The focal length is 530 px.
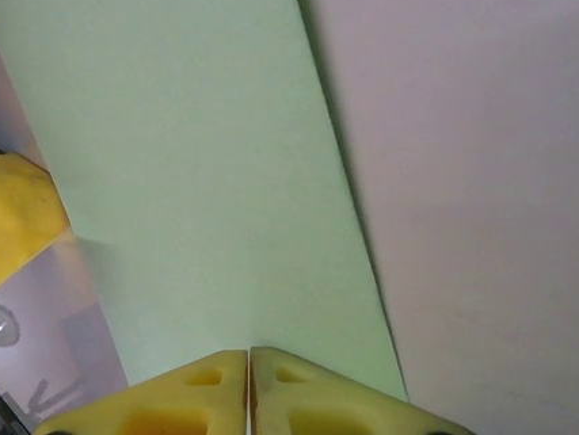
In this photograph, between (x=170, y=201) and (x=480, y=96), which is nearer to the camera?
(x=480, y=96)

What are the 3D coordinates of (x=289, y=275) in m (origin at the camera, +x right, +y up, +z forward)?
(0.000, -0.008, 0.079)

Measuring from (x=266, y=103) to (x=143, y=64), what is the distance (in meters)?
0.029

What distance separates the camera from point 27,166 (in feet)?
0.504

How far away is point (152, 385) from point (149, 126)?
4.3 centimetres

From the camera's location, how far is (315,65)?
0.060m

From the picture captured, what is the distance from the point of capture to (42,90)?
12.1 cm

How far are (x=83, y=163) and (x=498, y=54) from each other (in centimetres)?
9.9

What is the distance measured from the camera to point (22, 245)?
0.483ft

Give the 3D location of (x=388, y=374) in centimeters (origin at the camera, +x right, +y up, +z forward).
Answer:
(1.3, -2.1, 7.3)

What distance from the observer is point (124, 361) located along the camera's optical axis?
152 millimetres

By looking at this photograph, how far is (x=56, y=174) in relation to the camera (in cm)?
13.7

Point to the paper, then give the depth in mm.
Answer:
(164,105), 85 mm

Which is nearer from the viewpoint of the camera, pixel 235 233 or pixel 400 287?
pixel 400 287

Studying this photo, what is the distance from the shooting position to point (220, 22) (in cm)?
6.8

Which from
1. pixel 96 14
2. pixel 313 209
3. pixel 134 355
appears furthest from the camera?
pixel 134 355

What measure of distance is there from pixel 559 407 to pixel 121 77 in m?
0.080

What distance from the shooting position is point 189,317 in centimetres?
11.0
